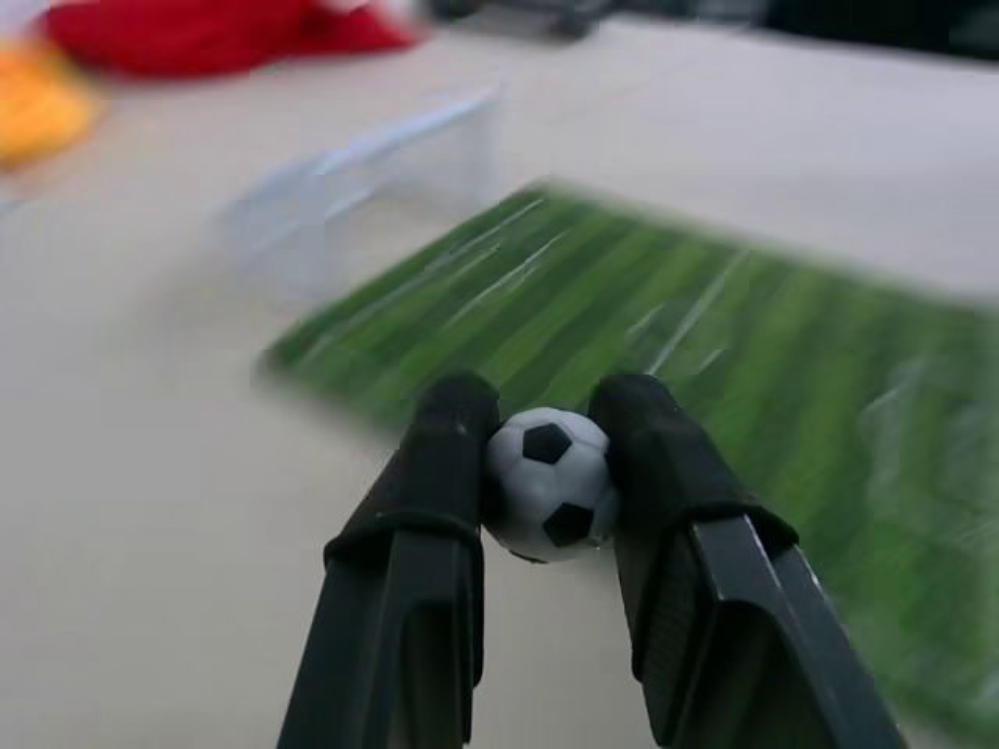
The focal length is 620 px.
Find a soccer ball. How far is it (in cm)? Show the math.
Position in the image: (548, 482)
Endpoints: (549, 562), (554, 409)
Span in pixels = sqrt((554 - 549)^2 + (562 - 409)^2) = 153 px
Real span ≈ 2.0 cm
Depth = focal length * real span / span in pixels = 620 * 2.0 / 153 = 8.1 cm
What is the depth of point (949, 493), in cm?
18.2
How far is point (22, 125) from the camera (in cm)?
34.7
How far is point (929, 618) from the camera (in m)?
0.150
